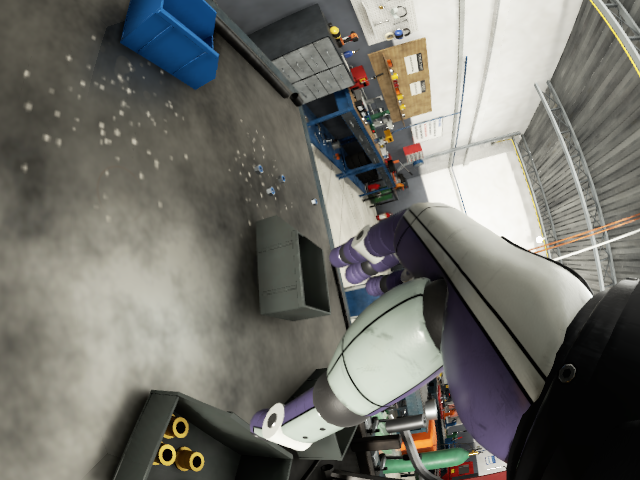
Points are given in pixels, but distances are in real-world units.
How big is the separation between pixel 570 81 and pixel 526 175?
348.8cm

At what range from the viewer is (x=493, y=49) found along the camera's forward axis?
3.28m

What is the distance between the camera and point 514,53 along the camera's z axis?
3.45 metres

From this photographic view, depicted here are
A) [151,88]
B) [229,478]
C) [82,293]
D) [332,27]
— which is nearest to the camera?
[82,293]

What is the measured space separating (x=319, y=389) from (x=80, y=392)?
0.778ft

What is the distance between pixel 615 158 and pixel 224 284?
5.23m

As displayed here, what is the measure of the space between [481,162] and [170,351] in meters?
9.69

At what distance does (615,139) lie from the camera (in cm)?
285.8

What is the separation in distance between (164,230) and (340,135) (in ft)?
17.94

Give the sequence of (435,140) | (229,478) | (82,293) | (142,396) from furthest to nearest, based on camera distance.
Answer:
(435,140)
(229,478)
(142,396)
(82,293)

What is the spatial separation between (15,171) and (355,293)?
3.02 metres

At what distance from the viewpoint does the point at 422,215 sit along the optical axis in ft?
0.37

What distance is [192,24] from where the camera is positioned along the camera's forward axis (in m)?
0.43

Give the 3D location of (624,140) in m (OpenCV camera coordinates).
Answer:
(4.002, -1.308, 2.616)

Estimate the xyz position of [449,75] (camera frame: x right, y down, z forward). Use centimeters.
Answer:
(192.8, -244.9, 398.9)

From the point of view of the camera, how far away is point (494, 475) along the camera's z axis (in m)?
2.21

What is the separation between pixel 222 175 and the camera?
497 millimetres

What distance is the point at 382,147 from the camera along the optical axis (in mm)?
5264

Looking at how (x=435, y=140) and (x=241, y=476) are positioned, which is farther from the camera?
(x=435, y=140)

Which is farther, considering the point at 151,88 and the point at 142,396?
the point at 151,88

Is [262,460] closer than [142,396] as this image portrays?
No

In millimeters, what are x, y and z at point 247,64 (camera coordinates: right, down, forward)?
(-183, -442, 697)

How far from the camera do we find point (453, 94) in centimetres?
455.7
